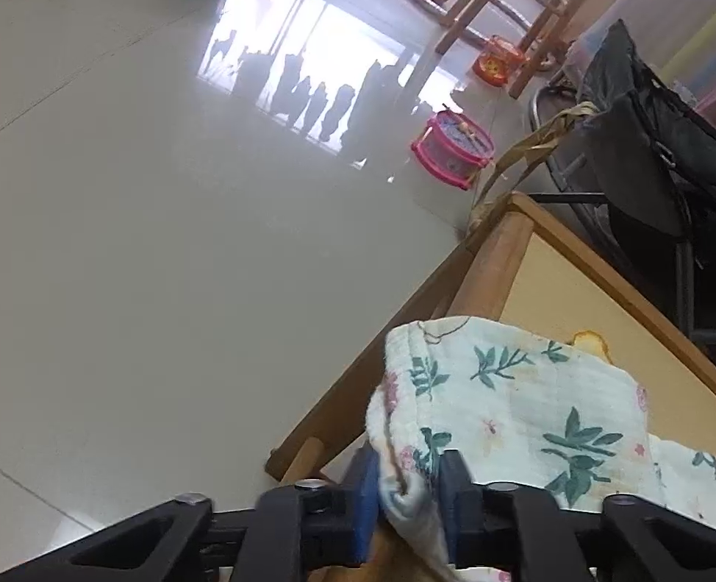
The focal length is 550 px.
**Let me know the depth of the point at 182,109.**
97.0 cm

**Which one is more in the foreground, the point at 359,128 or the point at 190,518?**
the point at 190,518

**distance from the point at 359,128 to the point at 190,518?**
117.2 cm

